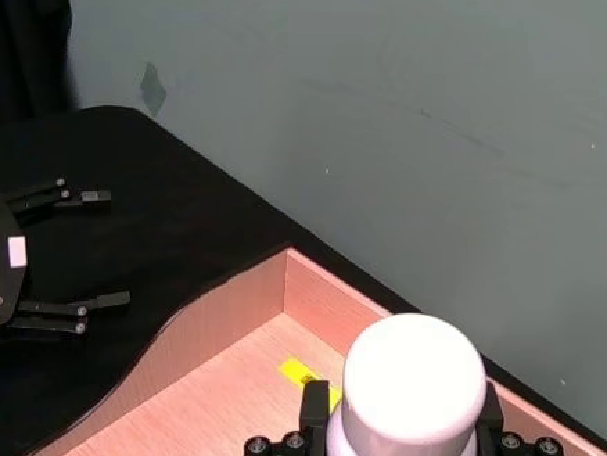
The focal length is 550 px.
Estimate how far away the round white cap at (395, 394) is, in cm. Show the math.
Physical size ≈ 3.2 cm
Edge pixels: (344, 391), (483, 401)
Apparent size = sqrt((483 - 344)^2 + (401 - 391)^2) = 139 px
Distance from the camera = focal length * physical size / apparent size = 550 * 3.2 / 139 = 12.7 cm
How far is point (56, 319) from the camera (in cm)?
30.8
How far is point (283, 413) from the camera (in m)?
0.31
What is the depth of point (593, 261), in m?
0.39
